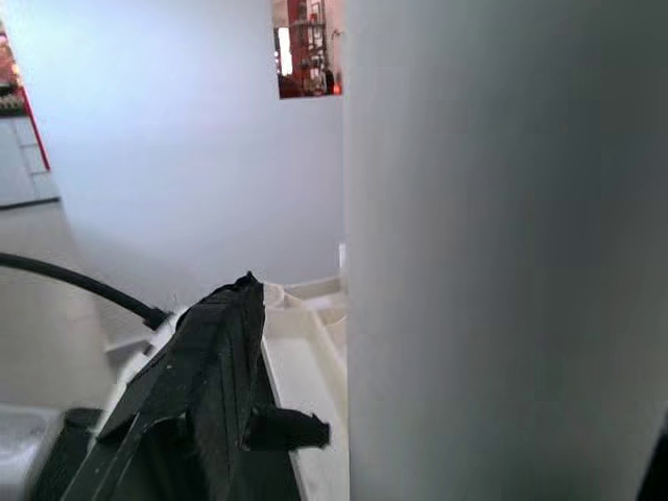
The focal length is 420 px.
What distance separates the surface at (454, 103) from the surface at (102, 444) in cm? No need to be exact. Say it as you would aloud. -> Seven centimetres.
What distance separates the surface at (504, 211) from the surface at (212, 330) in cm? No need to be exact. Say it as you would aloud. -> Six centimetres.
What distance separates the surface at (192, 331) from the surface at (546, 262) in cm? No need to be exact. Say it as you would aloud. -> Six centimetres.
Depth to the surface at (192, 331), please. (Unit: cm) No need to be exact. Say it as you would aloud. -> Eight centimetres.
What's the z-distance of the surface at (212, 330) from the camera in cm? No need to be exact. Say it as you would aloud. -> Eight centimetres.
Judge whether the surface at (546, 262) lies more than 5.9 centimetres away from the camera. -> Nope.
